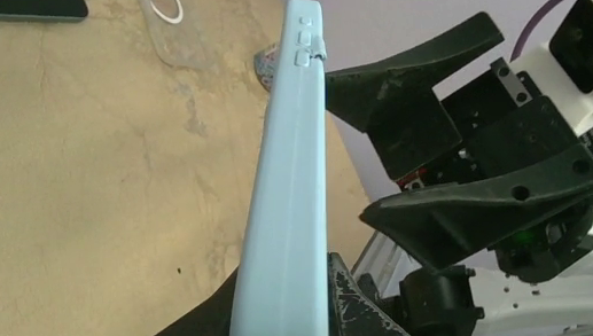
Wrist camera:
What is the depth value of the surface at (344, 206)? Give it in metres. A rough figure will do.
0.71 metres

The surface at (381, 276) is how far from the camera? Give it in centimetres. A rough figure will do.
71 centimetres

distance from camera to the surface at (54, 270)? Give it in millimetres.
302 millimetres

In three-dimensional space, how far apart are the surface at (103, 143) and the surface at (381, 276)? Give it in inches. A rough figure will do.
18 inches

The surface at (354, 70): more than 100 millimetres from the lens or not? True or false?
true

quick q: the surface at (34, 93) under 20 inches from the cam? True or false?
true

